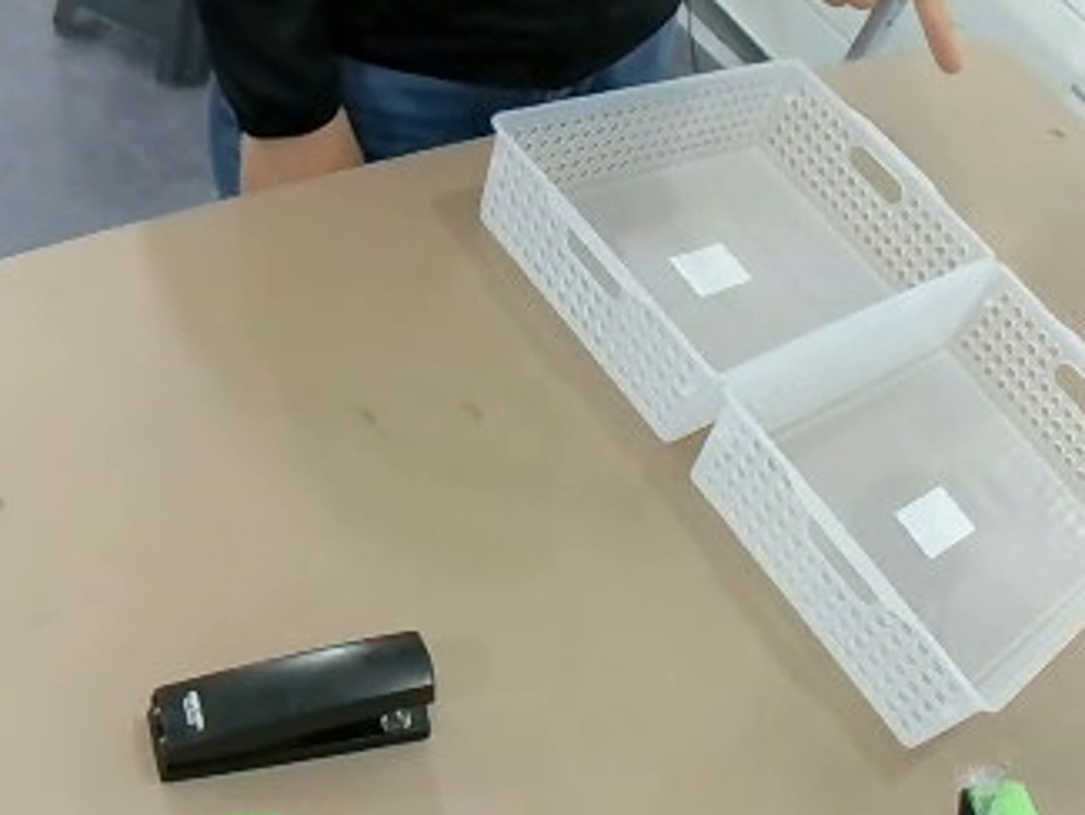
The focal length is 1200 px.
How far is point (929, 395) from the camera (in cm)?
77.9
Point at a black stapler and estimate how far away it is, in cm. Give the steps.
Position in the image: (362, 693)
Endpoints: (150, 732), (433, 682)
Apparent span = √((433 − 150)² + (732 − 682)²) = 287 px
Actual span ≈ 11.6 cm
Distance = focal length × actual span ÷ apparent span = 1200 × 11.6 ÷ 287 = 48.5 cm
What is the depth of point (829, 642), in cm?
62.6
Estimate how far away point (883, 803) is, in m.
0.586
